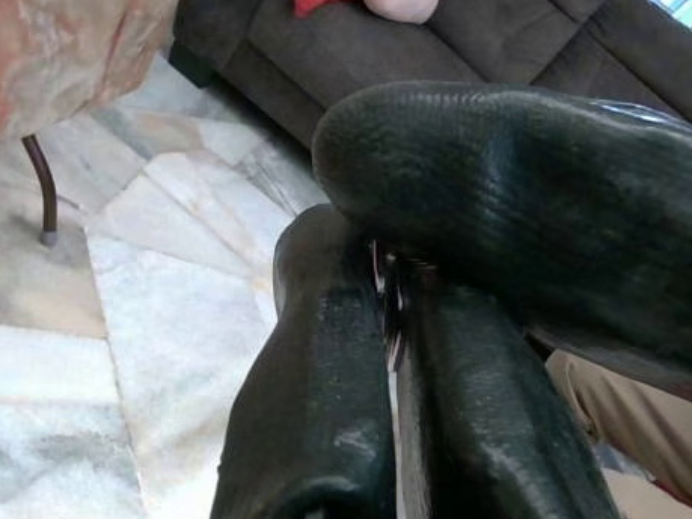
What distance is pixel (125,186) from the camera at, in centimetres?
118.6 centimetres

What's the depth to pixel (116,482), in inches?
32.8 inches

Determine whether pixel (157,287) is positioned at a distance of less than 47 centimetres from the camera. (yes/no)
no

